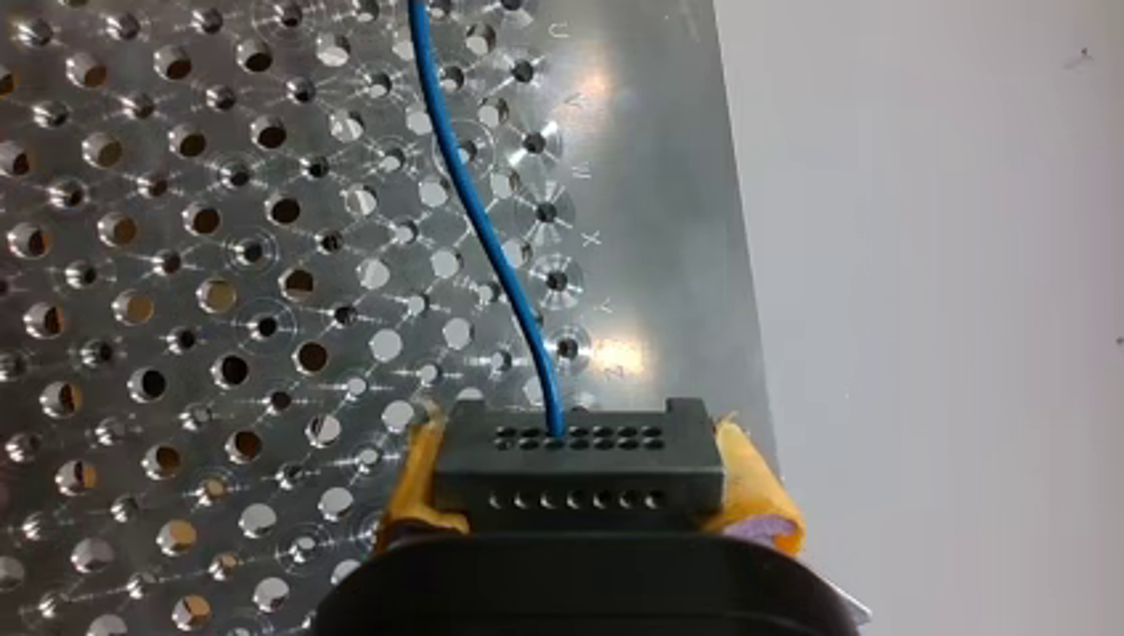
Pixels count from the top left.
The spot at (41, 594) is two centimetres above the table.
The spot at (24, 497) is two centimetres above the table.
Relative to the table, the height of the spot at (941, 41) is zero centimetres.
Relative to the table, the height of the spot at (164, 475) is two centimetres.
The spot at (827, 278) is zero centimetres above the table.
